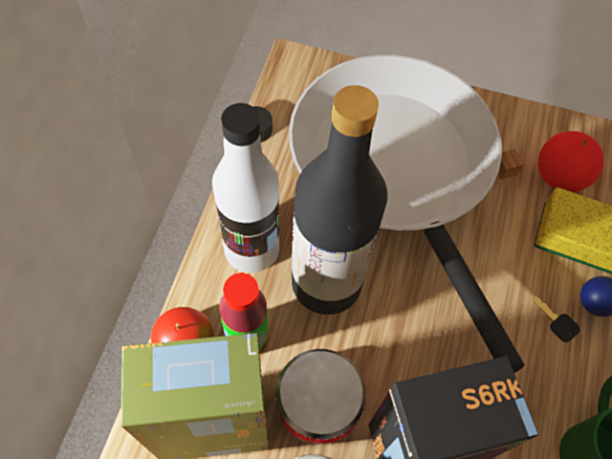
- Estimate depth: the bottle located at (244, 308). Roughly is fine.
- 21 inches
- Range to pixel (573, 102)? Roughly is fine.
- 69 inches
- the box located at (195, 397) further than 7.4 inches from cam
- Yes
